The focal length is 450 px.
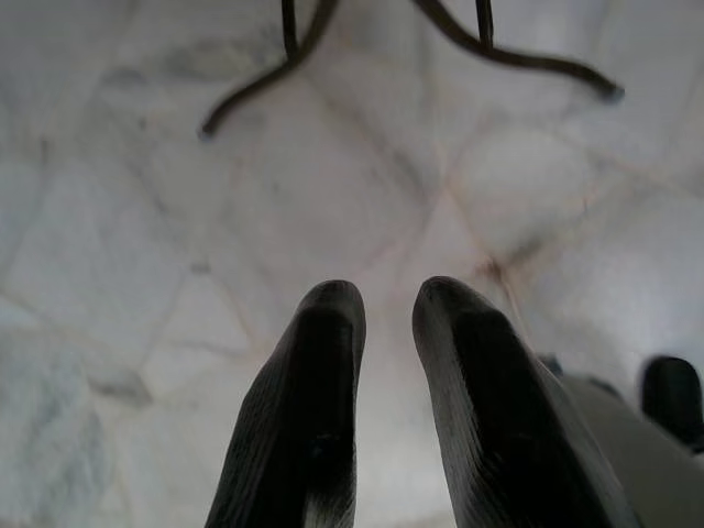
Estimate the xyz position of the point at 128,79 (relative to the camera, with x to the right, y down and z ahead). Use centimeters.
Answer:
(-43.2, -35.0, 84.4)

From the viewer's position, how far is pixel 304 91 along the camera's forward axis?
801mm

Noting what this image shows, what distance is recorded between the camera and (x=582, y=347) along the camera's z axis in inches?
25.01

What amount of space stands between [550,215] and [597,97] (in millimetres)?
192

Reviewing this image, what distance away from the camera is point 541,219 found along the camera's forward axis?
661 millimetres

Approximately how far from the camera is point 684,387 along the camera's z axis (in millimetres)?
588

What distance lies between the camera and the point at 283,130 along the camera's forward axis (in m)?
0.800

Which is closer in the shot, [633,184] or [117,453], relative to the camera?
[633,184]

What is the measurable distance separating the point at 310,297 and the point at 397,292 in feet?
1.935

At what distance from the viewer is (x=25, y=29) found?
34.32 inches

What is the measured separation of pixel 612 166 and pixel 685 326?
24.5 cm

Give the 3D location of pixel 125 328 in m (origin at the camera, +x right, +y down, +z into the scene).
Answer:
(-0.413, 0.116, 0.803)

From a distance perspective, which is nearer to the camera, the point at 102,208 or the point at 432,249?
the point at 432,249

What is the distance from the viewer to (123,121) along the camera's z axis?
0.841m

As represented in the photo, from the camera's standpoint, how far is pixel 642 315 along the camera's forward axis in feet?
2.054

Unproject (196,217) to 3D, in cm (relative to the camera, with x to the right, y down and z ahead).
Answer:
(-28.8, -8.4, 80.9)

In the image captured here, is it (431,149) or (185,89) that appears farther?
(185,89)

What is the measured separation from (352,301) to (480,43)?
2.392 feet

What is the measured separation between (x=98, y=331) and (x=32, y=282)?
0.564 feet

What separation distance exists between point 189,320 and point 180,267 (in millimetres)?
97

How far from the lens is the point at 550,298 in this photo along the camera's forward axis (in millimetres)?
649
